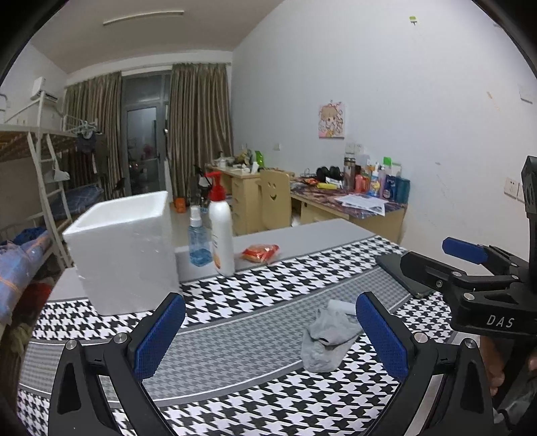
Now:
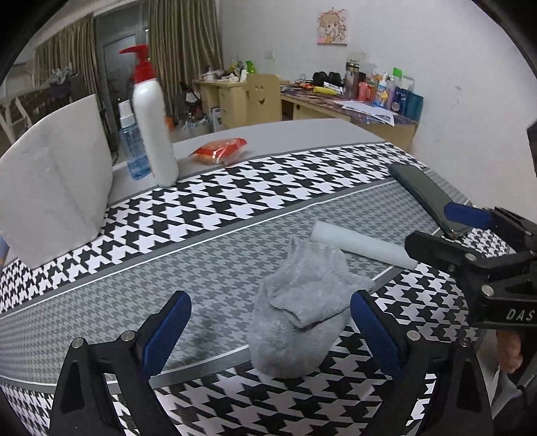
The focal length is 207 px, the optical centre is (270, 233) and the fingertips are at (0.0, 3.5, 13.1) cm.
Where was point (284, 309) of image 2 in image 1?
[319, 338]
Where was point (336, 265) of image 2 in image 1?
[342, 320]
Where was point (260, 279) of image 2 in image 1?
[303, 329]
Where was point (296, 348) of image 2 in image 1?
[326, 356]
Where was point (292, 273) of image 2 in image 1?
[321, 323]
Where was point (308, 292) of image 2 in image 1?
[330, 331]
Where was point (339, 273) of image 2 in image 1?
[345, 323]
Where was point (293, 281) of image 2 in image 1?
[322, 327]
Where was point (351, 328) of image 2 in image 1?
[353, 349]
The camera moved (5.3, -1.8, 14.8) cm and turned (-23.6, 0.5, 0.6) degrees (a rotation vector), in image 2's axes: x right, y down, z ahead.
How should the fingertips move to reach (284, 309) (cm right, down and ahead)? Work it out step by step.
Same point in image 1: (319, 338)
Lens distortion: too large to triangulate
Depth by eye: about 12.2 cm
Right of the camera: about 0.9 cm
Down from the camera: about 4.7 cm
From the fingertips = (right, down, depth) - fingertips = (0.9, 4.7, 12.2) - (0.0, 3.5, 13.1) = (0.9, 1.2, -0.9) cm
Is that point where the fingertips would close? yes
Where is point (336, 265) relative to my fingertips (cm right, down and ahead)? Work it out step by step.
Same point in image 1: (342, 320)
Lens distortion: too large to triangulate
Depth by eye: about 14.6 cm
Right of the camera: about 4.8 cm
Down from the camera: about 2.3 cm
From the fingertips = (right, down, depth) - fingertips = (4.8, 2.3, 14.6) - (0.0, 3.5, 13.1) = (4.8, -1.2, 1.5) cm
Is that point where the fingertips would close? no
